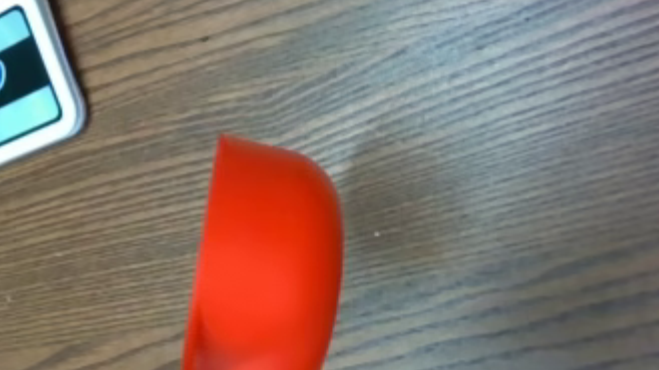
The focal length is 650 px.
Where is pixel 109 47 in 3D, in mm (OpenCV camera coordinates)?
(-102, -65, 291)

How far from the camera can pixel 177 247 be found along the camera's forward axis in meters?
0.29

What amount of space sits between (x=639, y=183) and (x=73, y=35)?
24.1 centimetres

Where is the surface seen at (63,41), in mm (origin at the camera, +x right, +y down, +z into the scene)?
(-127, -70, 297)

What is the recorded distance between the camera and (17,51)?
0.28m

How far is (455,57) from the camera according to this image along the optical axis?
0.846 ft

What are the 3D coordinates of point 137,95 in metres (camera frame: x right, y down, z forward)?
(-0.088, -0.042, 0.290)

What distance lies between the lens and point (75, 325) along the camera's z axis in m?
0.31

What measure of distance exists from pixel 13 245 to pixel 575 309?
25.7 cm

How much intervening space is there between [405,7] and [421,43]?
15 mm

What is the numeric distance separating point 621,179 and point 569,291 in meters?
0.04

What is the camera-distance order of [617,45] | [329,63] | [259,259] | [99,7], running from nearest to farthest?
[259,259] < [617,45] < [329,63] < [99,7]

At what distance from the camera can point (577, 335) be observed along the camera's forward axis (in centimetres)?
25.5

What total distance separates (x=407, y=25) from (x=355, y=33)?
0.065ft

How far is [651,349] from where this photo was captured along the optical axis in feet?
0.82

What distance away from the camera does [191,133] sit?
285mm

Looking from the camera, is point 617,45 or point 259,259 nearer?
point 259,259

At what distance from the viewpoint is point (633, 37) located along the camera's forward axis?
0.24 metres

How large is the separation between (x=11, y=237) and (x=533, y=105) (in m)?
0.25

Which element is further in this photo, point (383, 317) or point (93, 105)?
point (93, 105)

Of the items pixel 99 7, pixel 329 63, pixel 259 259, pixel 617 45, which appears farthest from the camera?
pixel 99 7

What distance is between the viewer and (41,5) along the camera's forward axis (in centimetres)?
27.8

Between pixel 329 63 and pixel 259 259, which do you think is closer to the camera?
pixel 259 259
